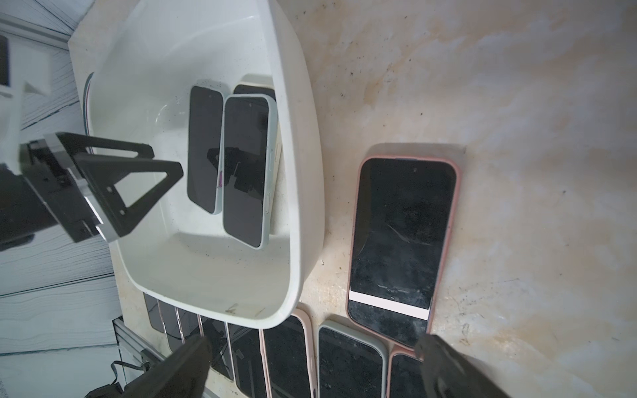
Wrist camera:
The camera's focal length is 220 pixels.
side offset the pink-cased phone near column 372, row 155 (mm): 45 right
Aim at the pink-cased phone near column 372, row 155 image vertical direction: up
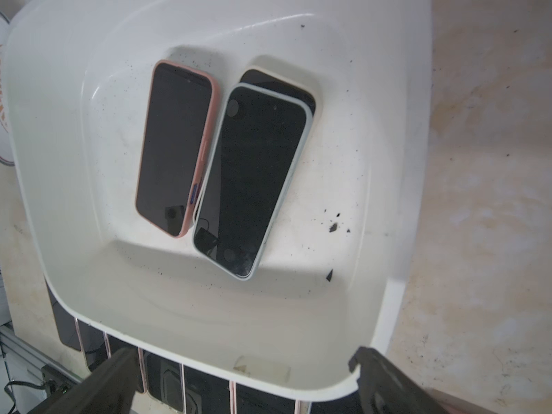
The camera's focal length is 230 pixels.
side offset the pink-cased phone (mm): 34 left
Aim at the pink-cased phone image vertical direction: up
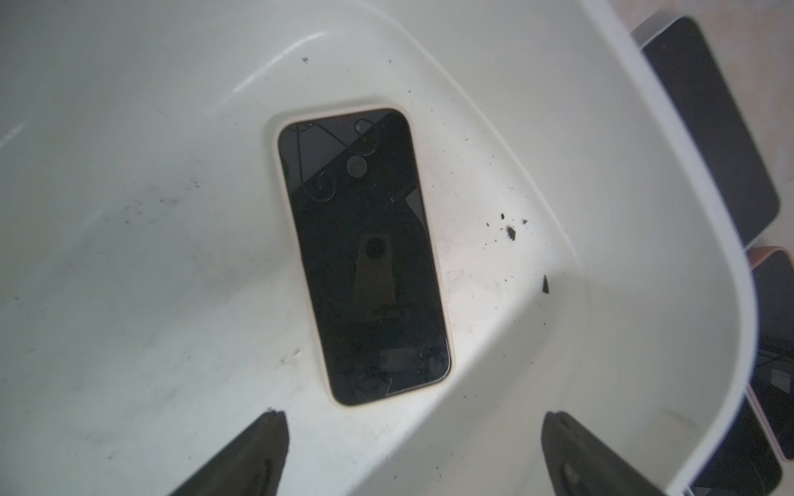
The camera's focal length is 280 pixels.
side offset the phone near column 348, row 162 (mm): 30 left
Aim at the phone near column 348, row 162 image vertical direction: up
